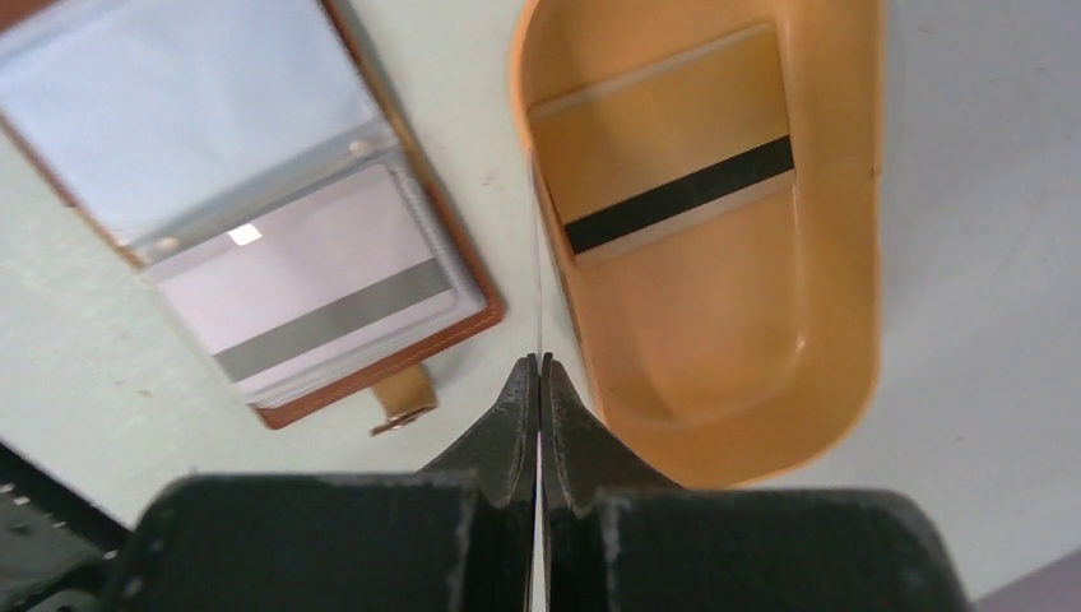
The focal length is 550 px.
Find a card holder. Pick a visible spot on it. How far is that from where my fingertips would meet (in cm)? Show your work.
Where the fingertips would meet: pixel (539, 368), depth ≈ 14.9 cm
Card holder: pixel (200, 115), depth ≈ 16.2 cm
Forward = object depth − fingertip depth = 16.2 − 14.9 = 1.3 cm
Right of the fingertips ≈ -10.1 cm
Down from the fingertips ≈ -7.4 cm
Straight-line distance = √(forward² + right² + down²) = √(1.3² + (-10.1)² + (-7.4)²) = 12.6 cm
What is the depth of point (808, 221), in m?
0.207
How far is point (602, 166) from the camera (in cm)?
18.8
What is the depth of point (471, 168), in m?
0.188
